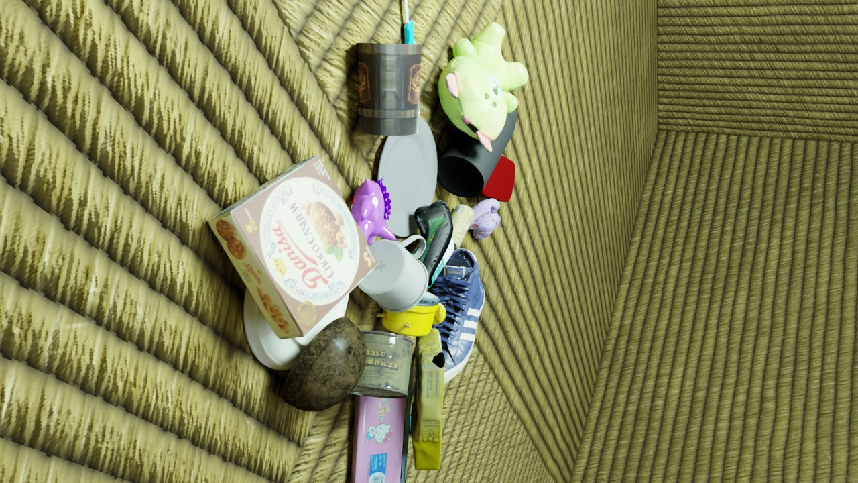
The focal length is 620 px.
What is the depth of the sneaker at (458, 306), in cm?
103.0
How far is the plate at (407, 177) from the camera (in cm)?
91.0
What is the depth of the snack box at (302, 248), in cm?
64.7
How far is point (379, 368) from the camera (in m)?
0.79
